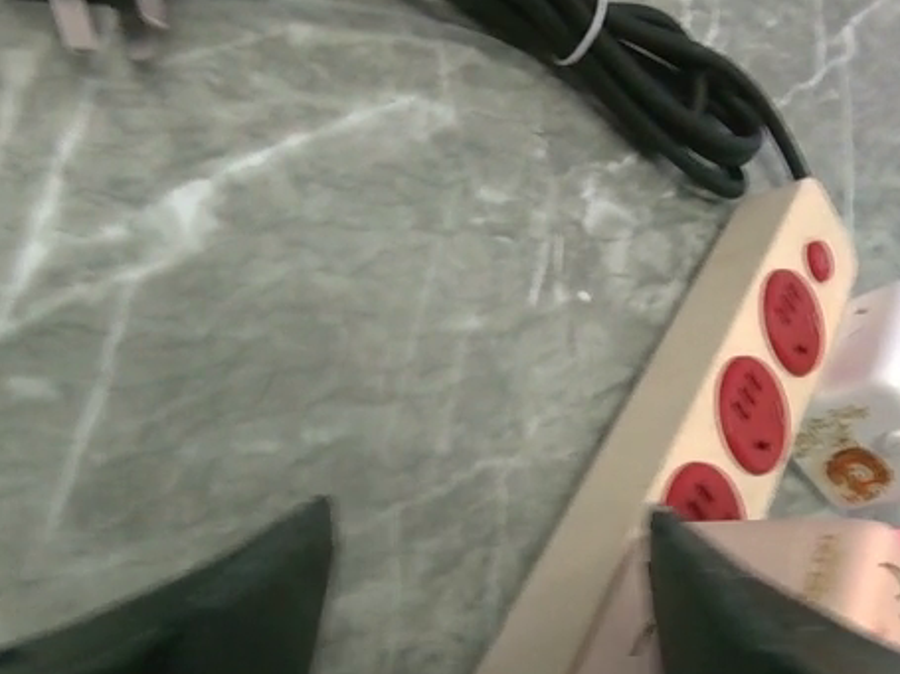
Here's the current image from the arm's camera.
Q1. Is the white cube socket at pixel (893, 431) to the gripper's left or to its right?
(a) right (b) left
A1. a

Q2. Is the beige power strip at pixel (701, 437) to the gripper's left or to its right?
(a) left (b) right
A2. b

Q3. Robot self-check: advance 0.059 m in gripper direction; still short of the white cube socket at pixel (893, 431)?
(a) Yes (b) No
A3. a

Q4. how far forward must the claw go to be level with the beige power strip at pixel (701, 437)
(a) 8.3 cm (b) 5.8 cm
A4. b

